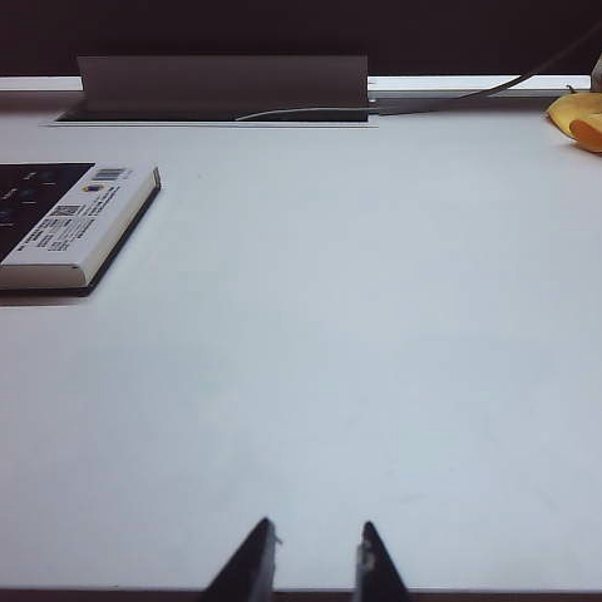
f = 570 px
The horizontal offset in the image from the tool tip to the black book seen at (33, 220) is 23.7 cm to the left.
The approach-axis offset between the TCP and the black book seen at (33, 220) is 31.4 cm.
